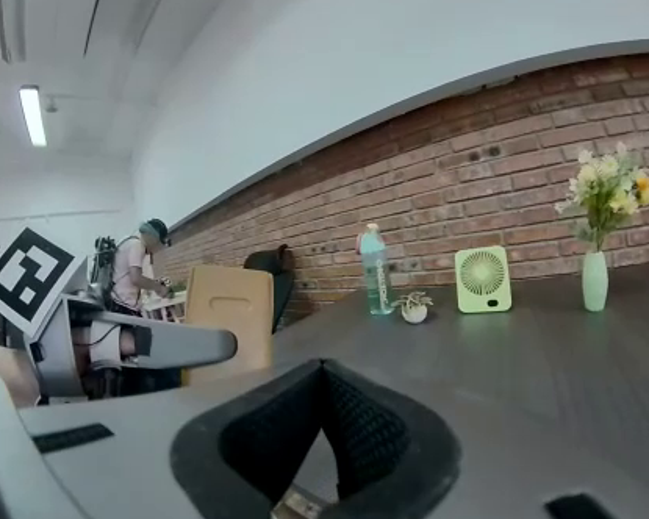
> Estimate the camera's range to pixel (180, 204).
roughly 1.936 metres
> Camera distance of pixel (250, 321)?
roughly 0.216 metres
> depth check: pixel (301, 247) beyond pixel (193, 340)?
yes
> How far away does pixel (426, 299) sit from the point where this was shot?
roughly 0.562 metres
> Please estimate how far pixel (426, 299) lies from pixel (229, 260).
roughly 1.572 metres
